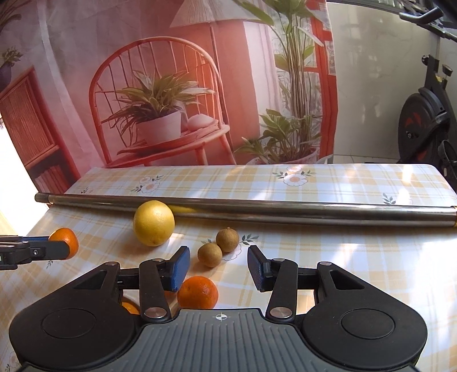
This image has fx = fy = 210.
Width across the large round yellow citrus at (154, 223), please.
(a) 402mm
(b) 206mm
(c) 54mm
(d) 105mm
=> (c) 54mm
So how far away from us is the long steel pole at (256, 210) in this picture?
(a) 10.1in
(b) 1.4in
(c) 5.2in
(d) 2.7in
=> (a) 10.1in
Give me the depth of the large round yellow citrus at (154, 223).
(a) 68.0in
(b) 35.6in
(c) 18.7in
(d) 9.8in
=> (d) 9.8in
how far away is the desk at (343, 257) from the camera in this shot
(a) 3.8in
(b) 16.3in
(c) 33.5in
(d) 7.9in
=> (d) 7.9in
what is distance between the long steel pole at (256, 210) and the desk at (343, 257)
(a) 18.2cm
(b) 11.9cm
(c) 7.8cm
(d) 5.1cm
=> (b) 11.9cm
